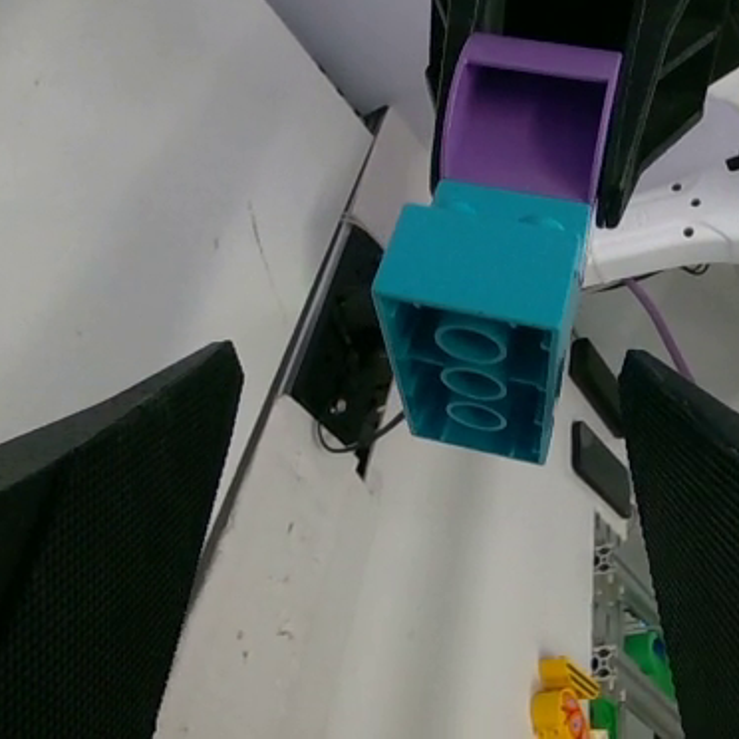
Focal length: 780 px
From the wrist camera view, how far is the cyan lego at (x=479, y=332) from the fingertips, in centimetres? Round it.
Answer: around 2 cm
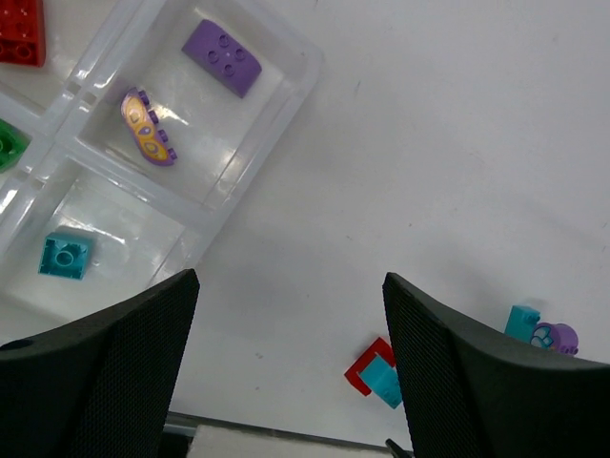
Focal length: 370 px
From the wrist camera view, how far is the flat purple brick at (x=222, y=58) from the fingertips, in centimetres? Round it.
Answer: around 23 cm
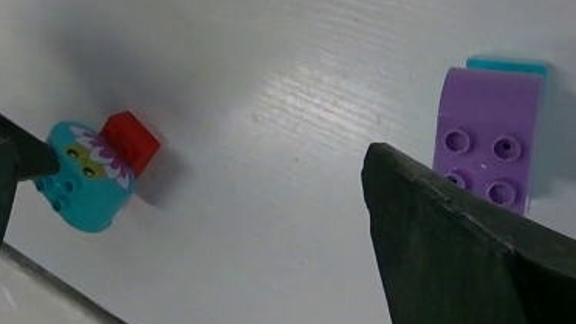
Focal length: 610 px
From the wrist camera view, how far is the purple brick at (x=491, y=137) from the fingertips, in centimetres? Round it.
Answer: around 12 cm
